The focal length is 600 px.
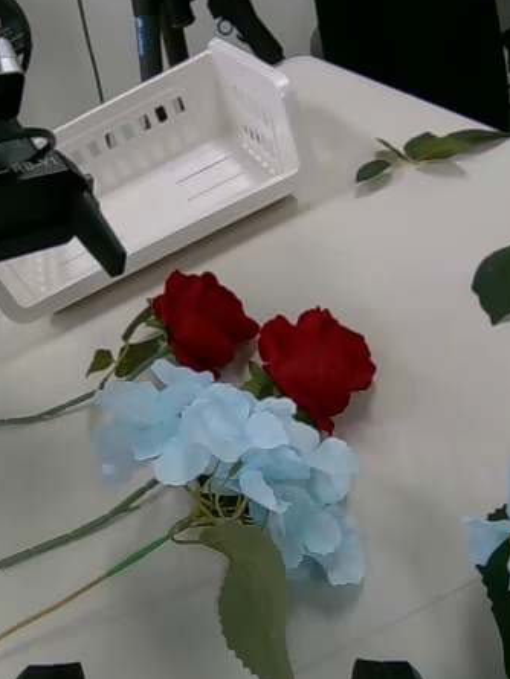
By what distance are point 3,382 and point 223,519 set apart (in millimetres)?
363

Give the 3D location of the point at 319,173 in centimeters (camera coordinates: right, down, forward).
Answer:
(7.2, -18.8, 70.7)

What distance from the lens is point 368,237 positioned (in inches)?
22.91

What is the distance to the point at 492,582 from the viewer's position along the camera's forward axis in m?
0.26

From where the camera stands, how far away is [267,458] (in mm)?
314

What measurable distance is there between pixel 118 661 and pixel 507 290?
1.206 ft

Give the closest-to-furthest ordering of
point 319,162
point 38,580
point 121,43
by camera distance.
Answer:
1. point 38,580
2. point 319,162
3. point 121,43

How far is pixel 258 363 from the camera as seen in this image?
49.8 centimetres

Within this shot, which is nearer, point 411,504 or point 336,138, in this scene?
point 411,504

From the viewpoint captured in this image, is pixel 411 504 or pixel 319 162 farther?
pixel 319 162

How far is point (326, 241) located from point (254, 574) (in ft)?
1.26

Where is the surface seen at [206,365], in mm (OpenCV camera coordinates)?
(-39, 22, 487)

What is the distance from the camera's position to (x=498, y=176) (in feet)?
1.93

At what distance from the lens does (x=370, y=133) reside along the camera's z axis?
29.01 inches

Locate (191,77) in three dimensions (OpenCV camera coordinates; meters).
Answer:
(-0.083, -0.339, 0.796)

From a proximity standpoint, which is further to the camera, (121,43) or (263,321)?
(121,43)

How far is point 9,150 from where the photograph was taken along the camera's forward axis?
360 millimetres

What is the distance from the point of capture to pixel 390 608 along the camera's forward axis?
1.047 ft

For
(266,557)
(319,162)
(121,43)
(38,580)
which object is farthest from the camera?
(121,43)

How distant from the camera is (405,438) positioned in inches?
15.70

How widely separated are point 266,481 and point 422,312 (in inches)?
8.87

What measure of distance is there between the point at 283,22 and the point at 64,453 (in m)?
2.13

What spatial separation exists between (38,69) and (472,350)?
2085mm
